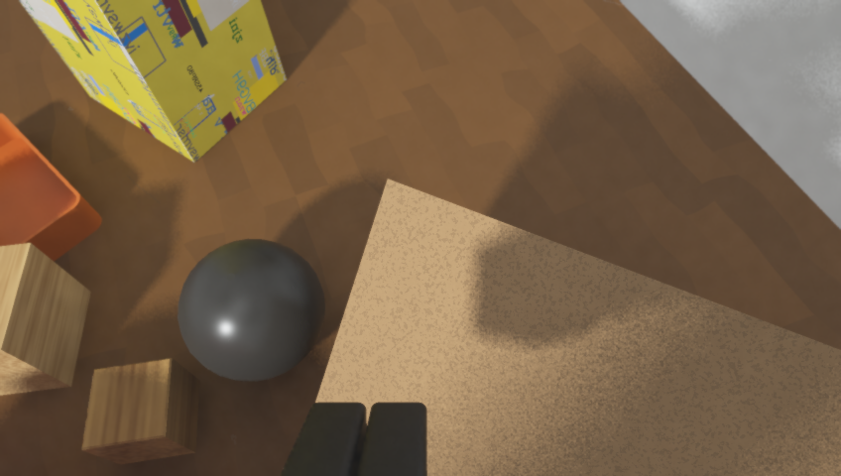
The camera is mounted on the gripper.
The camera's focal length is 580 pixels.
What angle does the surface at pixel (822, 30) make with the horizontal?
90 deg
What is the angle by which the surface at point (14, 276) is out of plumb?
90 deg
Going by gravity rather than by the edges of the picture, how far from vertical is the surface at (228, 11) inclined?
0 deg
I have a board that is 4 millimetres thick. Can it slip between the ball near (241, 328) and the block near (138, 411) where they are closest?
yes
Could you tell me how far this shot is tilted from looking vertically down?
31 deg
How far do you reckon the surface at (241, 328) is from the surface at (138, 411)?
51 millimetres
